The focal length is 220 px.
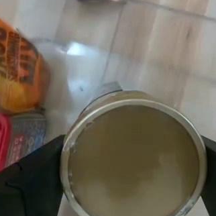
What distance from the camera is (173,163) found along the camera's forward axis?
8.9cm

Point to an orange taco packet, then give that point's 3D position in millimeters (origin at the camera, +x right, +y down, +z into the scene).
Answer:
(3,58), at (-64, -30, 134)

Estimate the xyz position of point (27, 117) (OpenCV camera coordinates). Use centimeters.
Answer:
(-5.9, 0.7, 15.9)

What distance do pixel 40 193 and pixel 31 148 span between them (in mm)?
118

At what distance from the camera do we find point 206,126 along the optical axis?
0.203 m

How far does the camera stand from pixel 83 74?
8.17 inches

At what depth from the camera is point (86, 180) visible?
0.302 feet

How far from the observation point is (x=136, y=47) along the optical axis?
0.207 metres

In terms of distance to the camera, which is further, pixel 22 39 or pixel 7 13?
pixel 7 13

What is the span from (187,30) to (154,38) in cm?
3.3

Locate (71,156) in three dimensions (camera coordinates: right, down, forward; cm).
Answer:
(-1.5, 1.9, 8.9)

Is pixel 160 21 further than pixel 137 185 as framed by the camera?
Yes

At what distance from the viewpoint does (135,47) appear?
0.678 ft

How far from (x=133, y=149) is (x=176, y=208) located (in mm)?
32

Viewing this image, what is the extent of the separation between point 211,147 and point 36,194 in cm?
6.7

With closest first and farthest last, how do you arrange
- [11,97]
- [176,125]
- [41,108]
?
1. [176,125]
2. [11,97]
3. [41,108]

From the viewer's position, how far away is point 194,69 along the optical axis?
20.5 cm

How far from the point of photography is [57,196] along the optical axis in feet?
0.280
